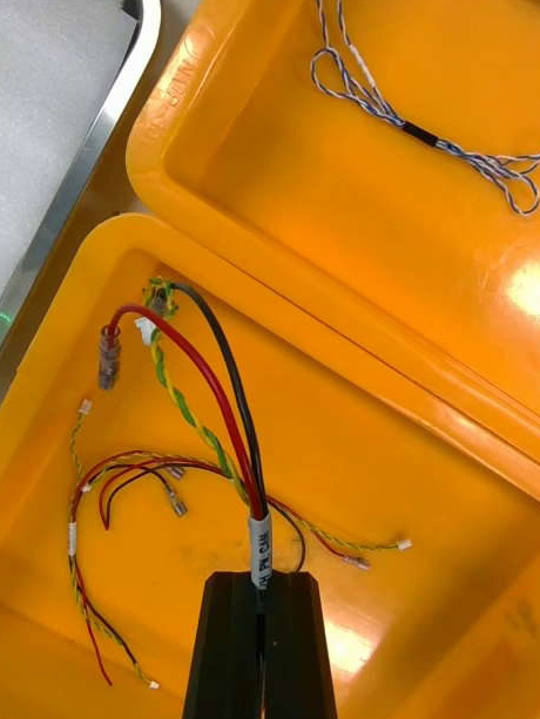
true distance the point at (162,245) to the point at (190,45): 7.7cm
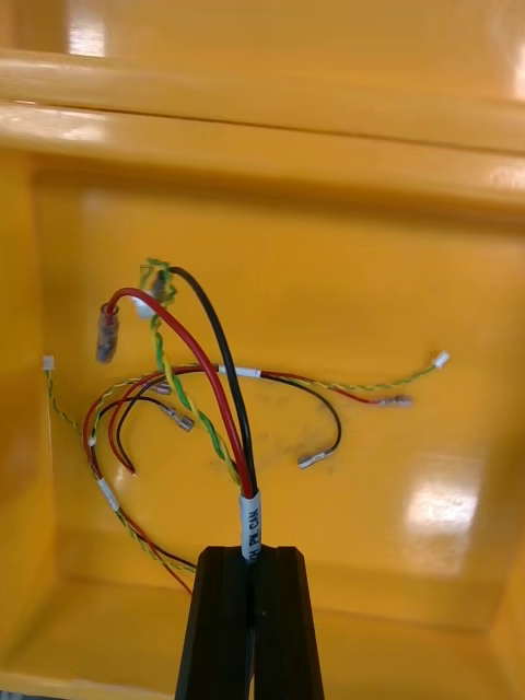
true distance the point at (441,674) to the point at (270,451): 18.1cm
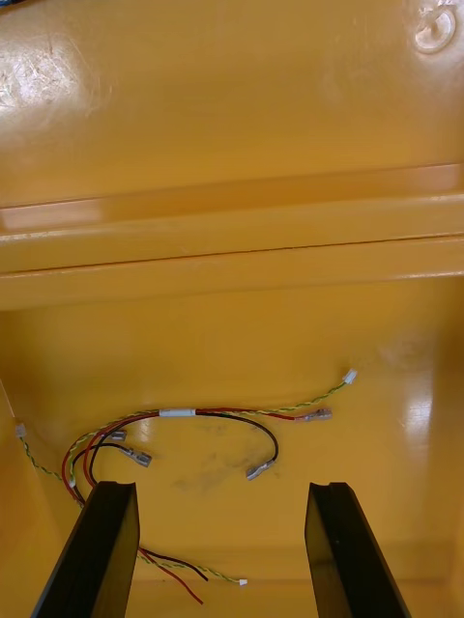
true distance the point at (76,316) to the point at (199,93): 13.6cm
